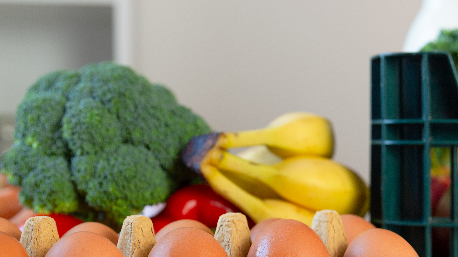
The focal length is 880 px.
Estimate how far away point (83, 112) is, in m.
0.530
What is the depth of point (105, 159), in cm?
53.0
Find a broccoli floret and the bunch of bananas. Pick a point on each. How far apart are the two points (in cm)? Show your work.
Broccoli floret: pixel (98, 141), depth ~ 53.2 cm
Bunch of bananas: pixel (281, 177), depth ~ 53.9 cm
Gap across the image ~ 11.3 cm
Depth gap = 53.9 - 53.2 = 0.7 cm
Distance = sqrt(gap across the image**2 + depth gap**2) = sqrt(11.3**2 + 0.7**2) = 11.3 cm
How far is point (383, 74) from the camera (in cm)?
49.3
